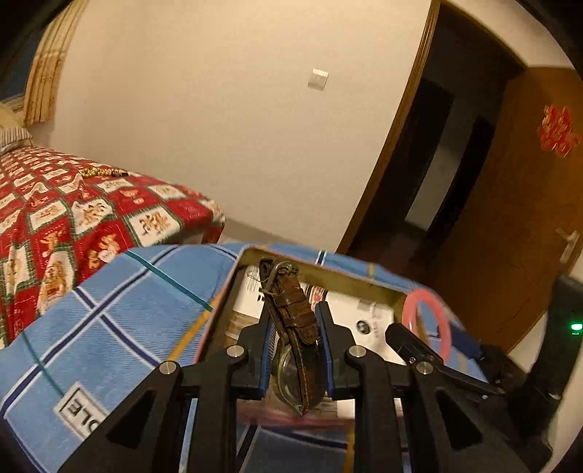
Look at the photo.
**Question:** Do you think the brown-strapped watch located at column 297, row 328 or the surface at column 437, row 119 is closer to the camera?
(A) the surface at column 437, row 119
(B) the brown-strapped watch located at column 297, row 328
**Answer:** (B) the brown-strapped watch located at column 297, row 328

